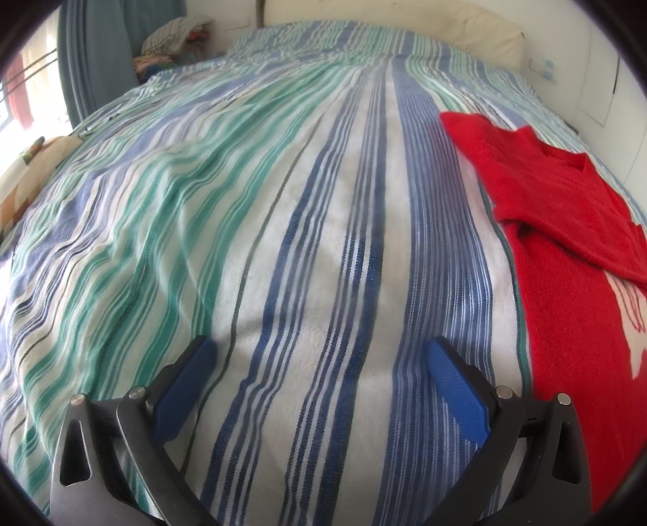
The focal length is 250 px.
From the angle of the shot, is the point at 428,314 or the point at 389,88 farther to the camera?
the point at 389,88

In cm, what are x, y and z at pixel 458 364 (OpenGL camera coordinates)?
(4.2, -2.9, -6.4)

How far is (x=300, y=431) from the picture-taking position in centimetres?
6.6

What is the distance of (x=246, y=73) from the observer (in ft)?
1.36

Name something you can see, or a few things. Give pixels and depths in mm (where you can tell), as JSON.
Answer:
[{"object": "red sweater", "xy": [566, 259]}, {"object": "striped bedspread", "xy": [303, 226], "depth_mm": 117}]

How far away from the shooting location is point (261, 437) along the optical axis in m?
0.06

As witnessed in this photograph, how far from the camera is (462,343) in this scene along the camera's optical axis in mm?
84

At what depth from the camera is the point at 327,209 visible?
0.12m

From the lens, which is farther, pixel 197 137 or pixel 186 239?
pixel 197 137

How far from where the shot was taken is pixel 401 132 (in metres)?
0.19

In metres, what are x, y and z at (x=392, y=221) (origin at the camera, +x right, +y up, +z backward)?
(0.036, 0.023, -0.121)

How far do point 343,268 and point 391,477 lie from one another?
82mm

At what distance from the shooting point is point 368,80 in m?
0.32

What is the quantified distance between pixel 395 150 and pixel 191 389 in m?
0.19

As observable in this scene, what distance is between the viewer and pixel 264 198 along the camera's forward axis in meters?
0.13

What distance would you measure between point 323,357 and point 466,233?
0.10m

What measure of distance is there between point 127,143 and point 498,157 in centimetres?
39.9
